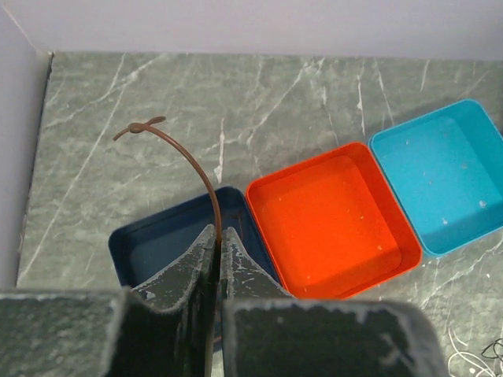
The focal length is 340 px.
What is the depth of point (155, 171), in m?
0.510
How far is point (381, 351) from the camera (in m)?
0.031
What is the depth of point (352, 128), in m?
0.535
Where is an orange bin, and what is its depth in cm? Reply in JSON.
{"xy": [339, 236], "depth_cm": 49.0}
